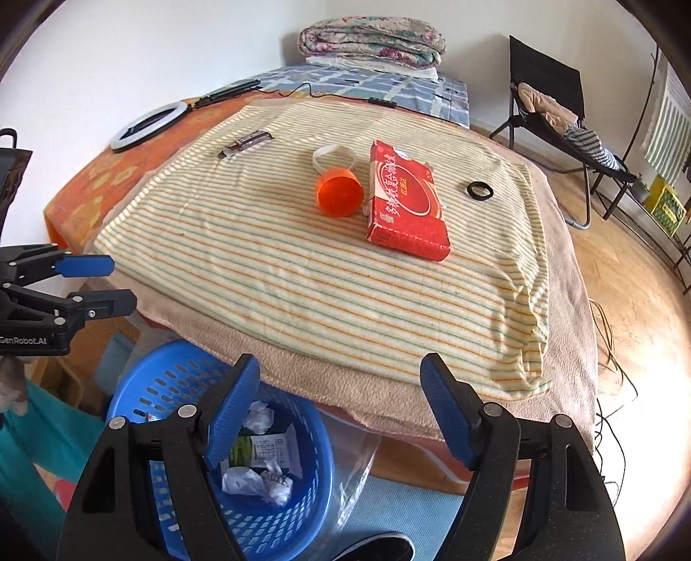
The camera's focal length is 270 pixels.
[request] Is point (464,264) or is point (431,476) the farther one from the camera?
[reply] Point (431,476).
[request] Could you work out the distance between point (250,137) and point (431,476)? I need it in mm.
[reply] 626 mm.
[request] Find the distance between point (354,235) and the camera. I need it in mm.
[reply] 244 mm.
